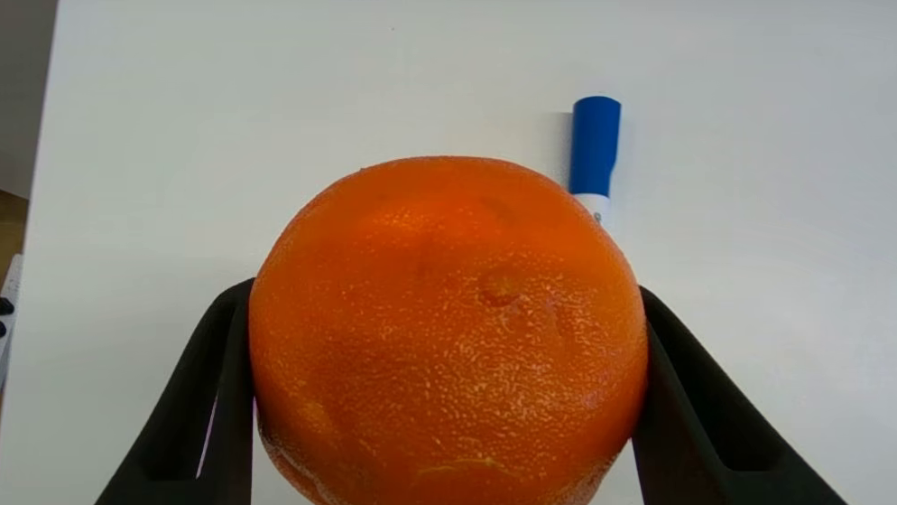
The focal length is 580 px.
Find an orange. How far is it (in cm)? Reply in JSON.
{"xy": [448, 338], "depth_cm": 8.2}
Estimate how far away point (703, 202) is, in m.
0.236
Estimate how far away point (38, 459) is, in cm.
24.9
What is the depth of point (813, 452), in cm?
22.4
